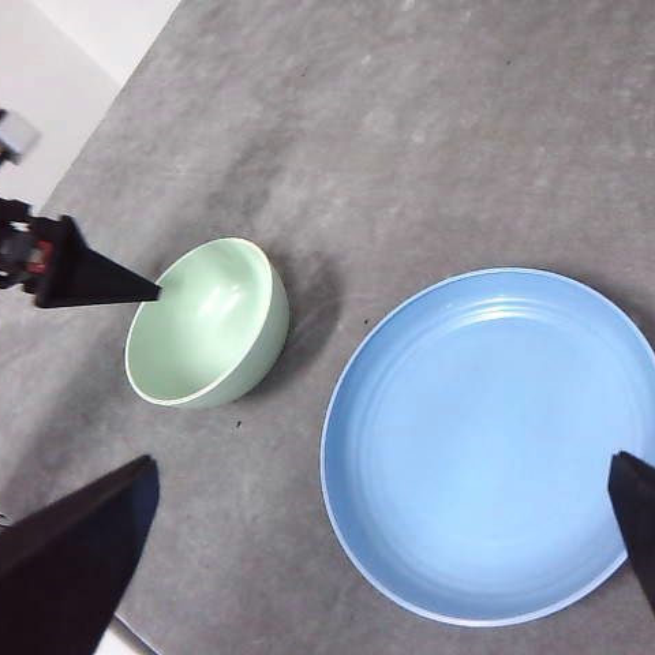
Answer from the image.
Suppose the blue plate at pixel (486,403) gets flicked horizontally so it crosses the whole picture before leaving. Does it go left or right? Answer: Left.
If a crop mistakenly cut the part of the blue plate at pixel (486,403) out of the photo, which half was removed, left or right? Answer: Right.
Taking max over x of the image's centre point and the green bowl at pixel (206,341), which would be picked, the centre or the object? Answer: The centre.
